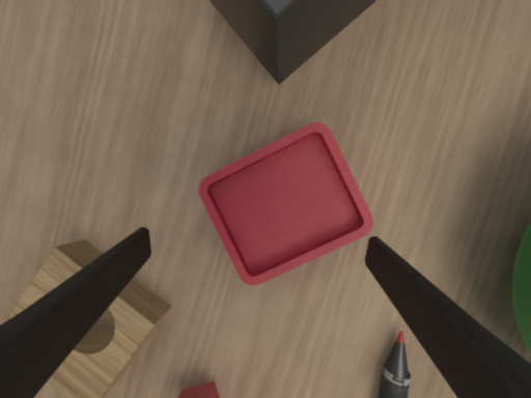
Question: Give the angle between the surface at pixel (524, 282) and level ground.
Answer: 68°

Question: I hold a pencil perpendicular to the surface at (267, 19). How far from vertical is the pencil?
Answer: 90°

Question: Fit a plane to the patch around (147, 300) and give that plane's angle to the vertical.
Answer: 0°

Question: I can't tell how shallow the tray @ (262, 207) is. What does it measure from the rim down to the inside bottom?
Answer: 0.008 m

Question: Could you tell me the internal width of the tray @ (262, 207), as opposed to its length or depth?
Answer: 0.054 m

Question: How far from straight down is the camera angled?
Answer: 5°

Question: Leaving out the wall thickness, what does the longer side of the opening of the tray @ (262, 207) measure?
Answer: 0.066 m

